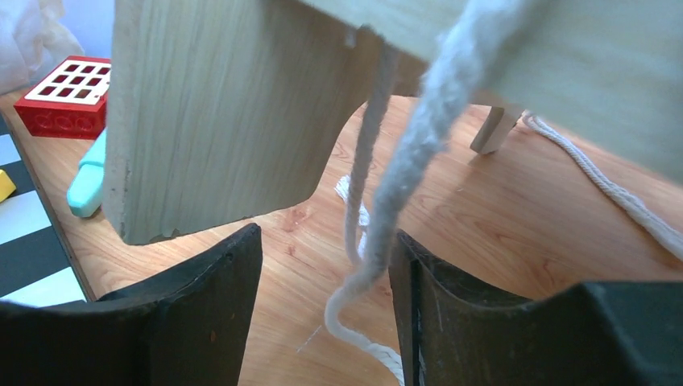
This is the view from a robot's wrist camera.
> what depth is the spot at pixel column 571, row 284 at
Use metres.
0.266
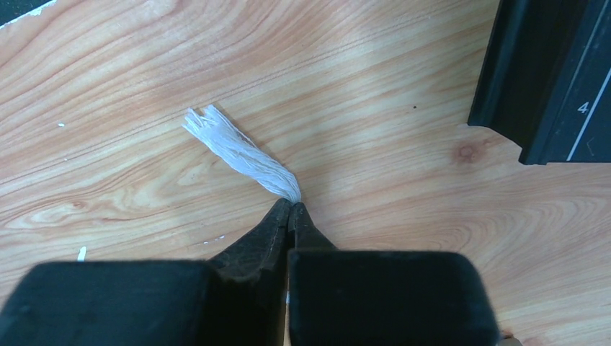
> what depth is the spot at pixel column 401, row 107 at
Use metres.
0.128
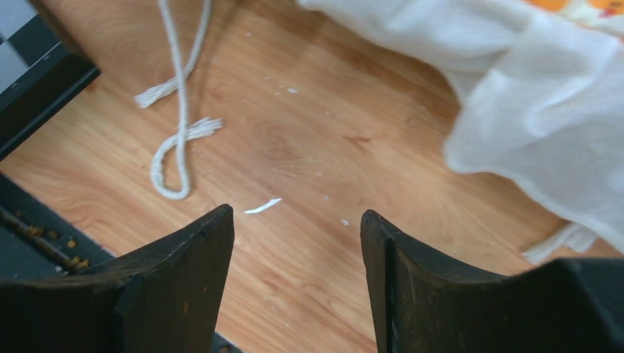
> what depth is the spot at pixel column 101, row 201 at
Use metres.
0.287
